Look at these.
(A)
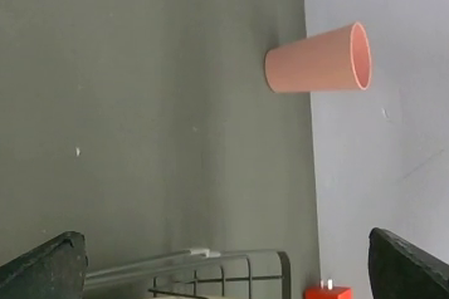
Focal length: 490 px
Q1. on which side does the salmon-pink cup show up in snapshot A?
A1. right

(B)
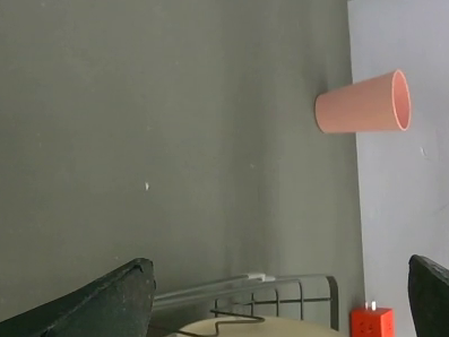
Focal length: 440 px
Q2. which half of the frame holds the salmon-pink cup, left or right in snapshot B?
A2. right

